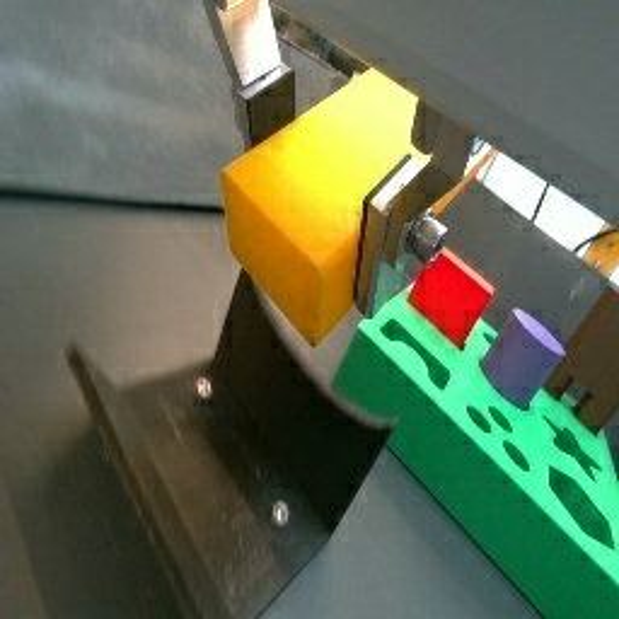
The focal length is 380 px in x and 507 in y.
**Work out how far the point at (315,460) is from the camera's viewpoint. Reply in plain English.**
The point at (315,460) is at a depth of 8.6 inches.

**Say the depth of the point at (97,197). Reply in plain English.**
The range from the camera to the point at (97,197) is 13.2 inches.

**How far away from the viewer does the point at (90,443) sit? Reply in plain English.**
Seen from the camera, the point at (90,443) lies at a depth of 7.6 inches.

**Calculate the distance from the point at (97,197) to the point at (378,501). Reply in plain English.**
Going straight from the point at (97,197) to the point at (378,501) covers 11.9 inches.

**How far is the point at (204,114) from me, looking through this camera? Reply in plain English.**
As far as I can tell, the point at (204,114) is 17.1 inches from the camera.

**what is distance of the point at (487,518) to the camera
Reply in plain English.**
As far as I can tell, the point at (487,518) is 10.7 inches from the camera.

